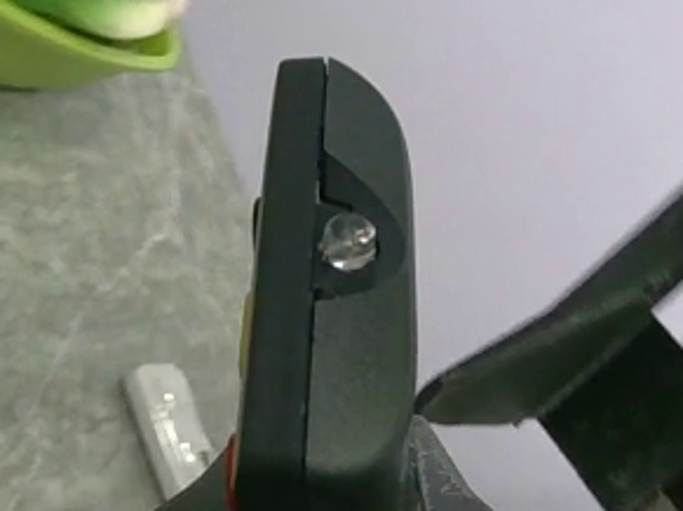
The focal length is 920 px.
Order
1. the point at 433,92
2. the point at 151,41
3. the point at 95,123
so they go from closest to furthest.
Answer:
1. the point at 151,41
2. the point at 95,123
3. the point at 433,92

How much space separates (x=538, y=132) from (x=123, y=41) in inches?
16.65

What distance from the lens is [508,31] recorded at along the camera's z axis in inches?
33.21

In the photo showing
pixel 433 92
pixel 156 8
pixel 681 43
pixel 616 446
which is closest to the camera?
pixel 616 446

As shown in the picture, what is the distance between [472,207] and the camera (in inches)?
33.10

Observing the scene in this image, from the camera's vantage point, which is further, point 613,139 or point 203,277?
point 613,139

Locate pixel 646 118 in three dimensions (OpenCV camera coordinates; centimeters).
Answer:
(26.8, -12.0, 80.3)

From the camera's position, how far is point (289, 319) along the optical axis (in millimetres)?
72

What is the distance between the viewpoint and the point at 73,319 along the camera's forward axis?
513mm

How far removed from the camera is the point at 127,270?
59.4 cm

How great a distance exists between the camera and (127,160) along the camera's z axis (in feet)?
2.172

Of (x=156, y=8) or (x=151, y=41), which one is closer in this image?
(x=156, y=8)

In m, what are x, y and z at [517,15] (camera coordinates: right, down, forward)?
(0.160, -0.217, 0.842)

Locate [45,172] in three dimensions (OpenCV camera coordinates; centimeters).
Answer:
(-17.4, -4.8, 55.5)

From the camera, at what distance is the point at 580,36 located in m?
0.824

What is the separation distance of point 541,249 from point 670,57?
20.0cm

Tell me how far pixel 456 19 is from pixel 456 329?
0.285 m

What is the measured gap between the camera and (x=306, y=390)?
69mm

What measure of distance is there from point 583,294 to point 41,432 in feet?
0.972

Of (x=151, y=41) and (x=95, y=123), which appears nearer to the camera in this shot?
(x=151, y=41)

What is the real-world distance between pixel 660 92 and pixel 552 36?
0.109m

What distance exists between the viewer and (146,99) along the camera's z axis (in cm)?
74.3
